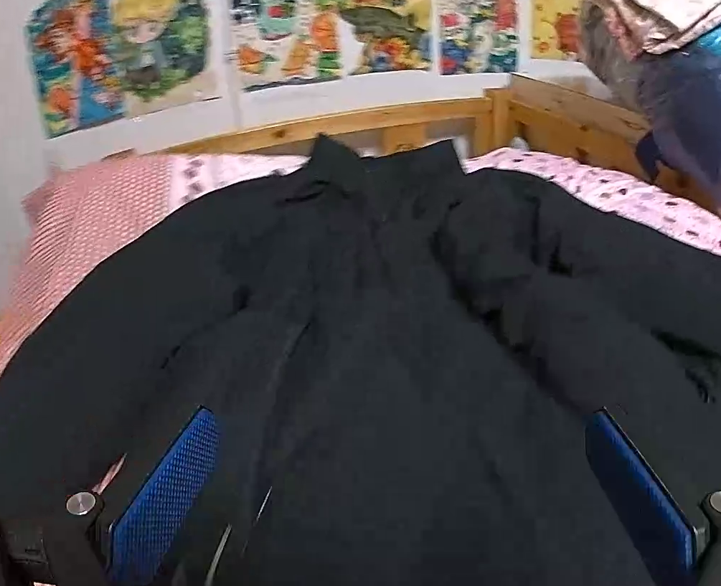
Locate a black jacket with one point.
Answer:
[410, 343]

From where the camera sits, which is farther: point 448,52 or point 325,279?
point 448,52

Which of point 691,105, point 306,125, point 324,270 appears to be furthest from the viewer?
point 306,125

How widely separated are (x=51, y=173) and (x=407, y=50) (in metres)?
1.019

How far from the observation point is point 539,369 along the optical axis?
0.276 m

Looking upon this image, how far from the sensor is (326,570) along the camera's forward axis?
0.160m

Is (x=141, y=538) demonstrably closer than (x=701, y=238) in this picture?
Yes

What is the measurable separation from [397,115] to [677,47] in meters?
0.717

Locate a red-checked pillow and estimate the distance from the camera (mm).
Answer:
(102, 207), 477 mm

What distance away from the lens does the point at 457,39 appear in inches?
40.44

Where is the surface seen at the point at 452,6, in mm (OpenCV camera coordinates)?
(226, -755, 971)

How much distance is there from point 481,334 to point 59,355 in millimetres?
342

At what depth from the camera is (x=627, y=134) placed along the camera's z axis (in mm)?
710

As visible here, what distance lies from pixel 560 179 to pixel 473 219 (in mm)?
266

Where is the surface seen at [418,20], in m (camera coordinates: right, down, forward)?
(0.136, -0.703, 0.977)

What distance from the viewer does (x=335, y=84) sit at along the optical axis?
3.396 feet

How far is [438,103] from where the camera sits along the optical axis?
42.05 inches

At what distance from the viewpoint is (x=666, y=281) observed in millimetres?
313

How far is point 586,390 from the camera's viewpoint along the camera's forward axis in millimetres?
239

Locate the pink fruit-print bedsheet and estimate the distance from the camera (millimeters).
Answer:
(647, 200), 531 millimeters
